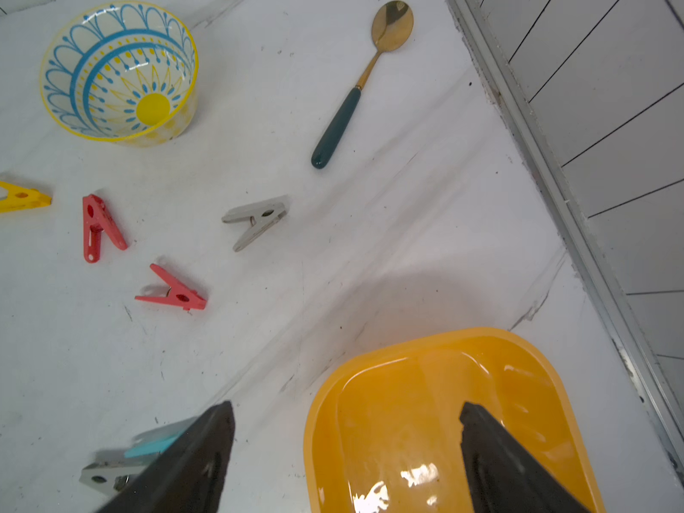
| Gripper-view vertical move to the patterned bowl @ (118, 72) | up |
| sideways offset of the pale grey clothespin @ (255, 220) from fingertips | left by 83mm |
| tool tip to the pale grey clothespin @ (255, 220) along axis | 175mm |
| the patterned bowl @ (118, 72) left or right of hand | left |
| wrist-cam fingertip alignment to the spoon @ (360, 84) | right by 9mm, then up by 103mm |
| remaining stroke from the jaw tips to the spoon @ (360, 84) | 268mm |
